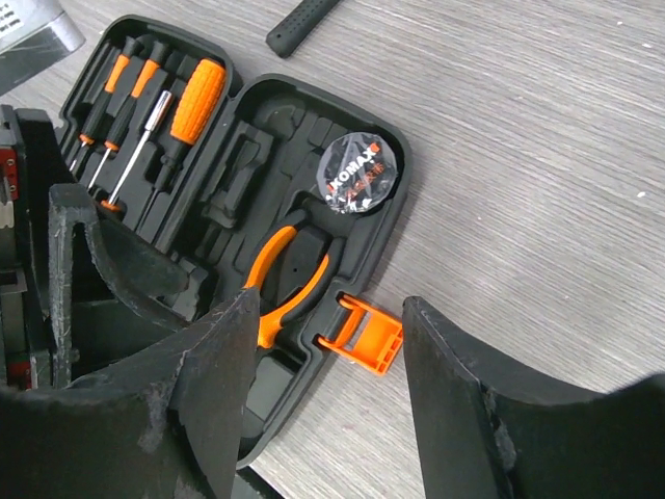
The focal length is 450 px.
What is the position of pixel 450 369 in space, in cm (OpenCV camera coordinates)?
(2.2, 2.2, 8.3)

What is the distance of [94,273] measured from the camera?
0.513 feet

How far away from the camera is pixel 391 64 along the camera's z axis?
0.320 meters

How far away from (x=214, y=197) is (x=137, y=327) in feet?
0.542

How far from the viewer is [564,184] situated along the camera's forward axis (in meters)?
0.274

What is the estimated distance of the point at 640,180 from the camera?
10.23 inches

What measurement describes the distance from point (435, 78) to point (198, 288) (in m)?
0.223

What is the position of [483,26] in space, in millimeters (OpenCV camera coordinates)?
(102, -151, 301)

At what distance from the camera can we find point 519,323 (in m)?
0.274

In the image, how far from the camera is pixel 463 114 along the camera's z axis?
29.9 cm

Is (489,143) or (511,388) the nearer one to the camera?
(511,388)

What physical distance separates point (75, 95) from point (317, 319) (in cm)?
29.0

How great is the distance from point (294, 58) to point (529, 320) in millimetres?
254

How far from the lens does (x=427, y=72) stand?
1.019ft

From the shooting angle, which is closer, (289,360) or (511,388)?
(511,388)

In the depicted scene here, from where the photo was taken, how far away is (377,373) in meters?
0.292

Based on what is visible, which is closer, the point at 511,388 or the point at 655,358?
the point at 511,388
